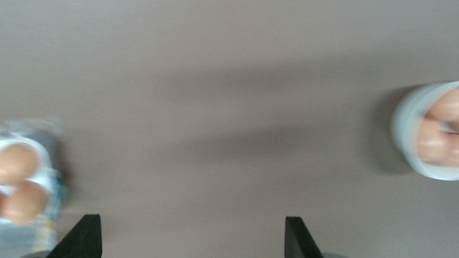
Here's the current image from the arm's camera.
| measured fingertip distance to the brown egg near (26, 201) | 24 centimeters |
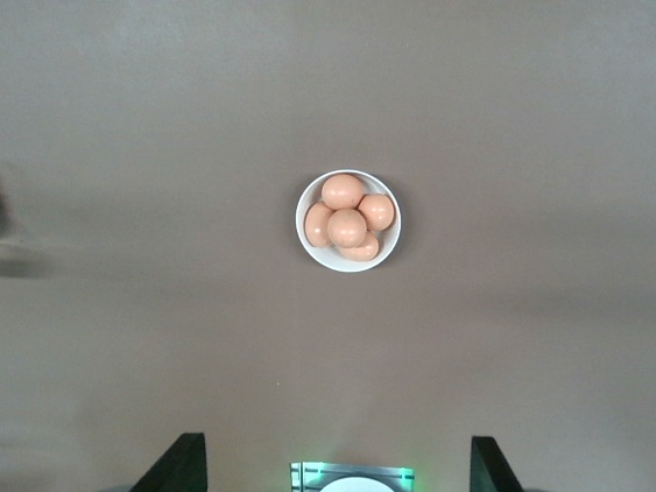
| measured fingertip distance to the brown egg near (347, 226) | 35 centimeters |
